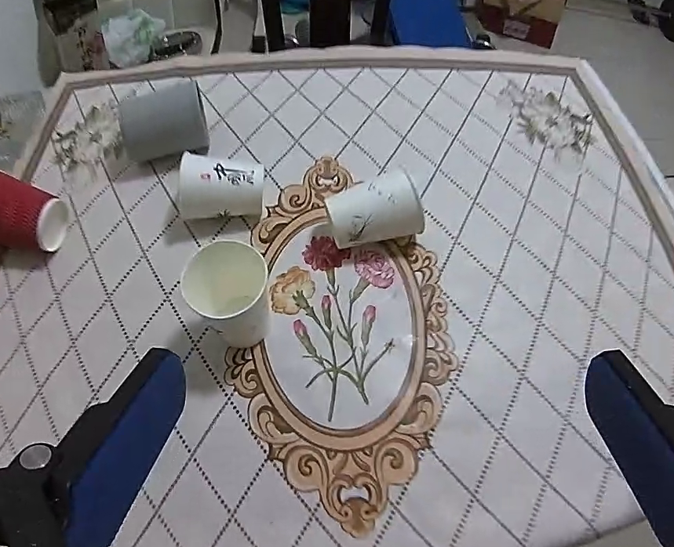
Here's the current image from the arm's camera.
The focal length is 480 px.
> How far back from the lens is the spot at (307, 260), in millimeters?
509 mm
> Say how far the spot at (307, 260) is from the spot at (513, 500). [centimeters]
31.4 cm
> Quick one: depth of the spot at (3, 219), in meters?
0.456 m
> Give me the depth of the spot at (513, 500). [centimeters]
37.7 cm
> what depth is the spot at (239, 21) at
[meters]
2.050 m
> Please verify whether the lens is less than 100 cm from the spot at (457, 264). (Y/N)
Y
